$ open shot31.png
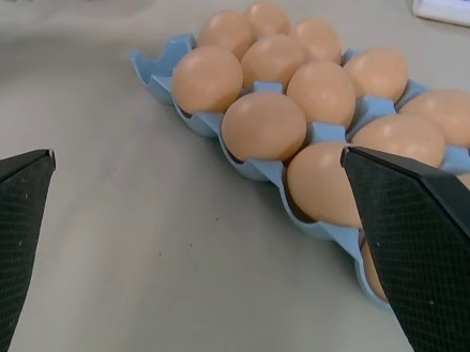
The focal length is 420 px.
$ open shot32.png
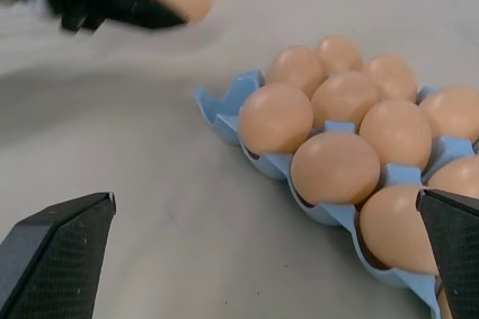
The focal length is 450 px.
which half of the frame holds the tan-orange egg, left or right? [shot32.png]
Right.

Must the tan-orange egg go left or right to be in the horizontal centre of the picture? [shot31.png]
Left.

